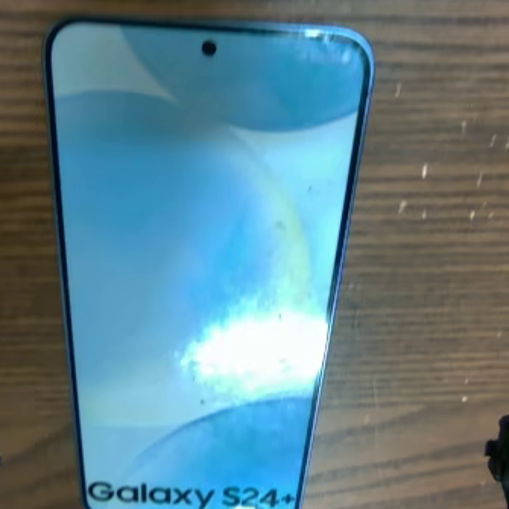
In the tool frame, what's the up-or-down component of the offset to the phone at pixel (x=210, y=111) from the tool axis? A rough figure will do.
5 centimeters up

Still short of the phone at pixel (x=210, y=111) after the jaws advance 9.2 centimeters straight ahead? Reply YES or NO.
NO

